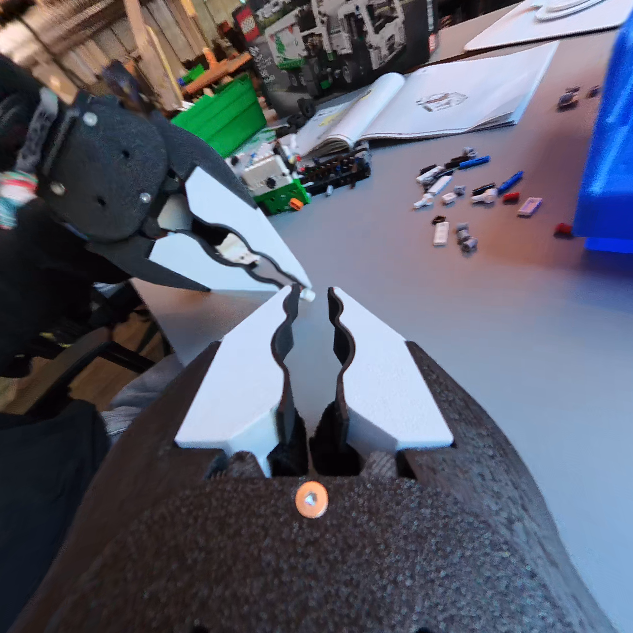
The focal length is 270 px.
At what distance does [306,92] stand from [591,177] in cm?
64.0

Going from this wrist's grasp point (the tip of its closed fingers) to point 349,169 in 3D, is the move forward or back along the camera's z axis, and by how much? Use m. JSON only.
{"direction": "forward", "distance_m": 0.185}

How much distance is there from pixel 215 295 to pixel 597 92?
16.21 inches

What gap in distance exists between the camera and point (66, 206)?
14.8 centimetres

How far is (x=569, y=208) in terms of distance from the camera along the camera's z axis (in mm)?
180

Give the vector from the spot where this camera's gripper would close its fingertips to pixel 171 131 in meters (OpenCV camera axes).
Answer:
(-0.081, -0.089, -0.003)

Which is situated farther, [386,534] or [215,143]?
[215,143]

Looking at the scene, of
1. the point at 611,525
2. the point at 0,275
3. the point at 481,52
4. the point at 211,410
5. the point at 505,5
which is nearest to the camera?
the point at 211,410

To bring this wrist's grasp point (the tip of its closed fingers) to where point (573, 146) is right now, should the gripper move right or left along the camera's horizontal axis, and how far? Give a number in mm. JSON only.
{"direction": "right", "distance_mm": 205}

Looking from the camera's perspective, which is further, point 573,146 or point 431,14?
point 431,14

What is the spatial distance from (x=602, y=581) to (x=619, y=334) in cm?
10.3

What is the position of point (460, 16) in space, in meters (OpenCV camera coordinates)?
(0.807, -1.684, 1.493)

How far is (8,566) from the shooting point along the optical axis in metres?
0.211

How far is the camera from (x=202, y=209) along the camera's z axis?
163 mm

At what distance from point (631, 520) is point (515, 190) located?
211mm

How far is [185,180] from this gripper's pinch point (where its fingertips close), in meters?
0.102

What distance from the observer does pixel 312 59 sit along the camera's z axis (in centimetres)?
52.4

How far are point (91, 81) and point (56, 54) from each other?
0.527 m

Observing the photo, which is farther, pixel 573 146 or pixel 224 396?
pixel 573 146

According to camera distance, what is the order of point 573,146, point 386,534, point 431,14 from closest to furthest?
1. point 386,534
2. point 573,146
3. point 431,14

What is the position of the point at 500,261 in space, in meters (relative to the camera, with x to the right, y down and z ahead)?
(0.124, -0.037, 0.179)

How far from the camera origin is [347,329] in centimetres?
10.1

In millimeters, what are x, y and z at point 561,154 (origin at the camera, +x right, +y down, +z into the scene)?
(195, -129, 211)

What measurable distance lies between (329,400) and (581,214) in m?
0.166

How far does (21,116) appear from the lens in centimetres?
10.6

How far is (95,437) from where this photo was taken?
330 mm

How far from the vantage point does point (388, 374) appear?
81 mm
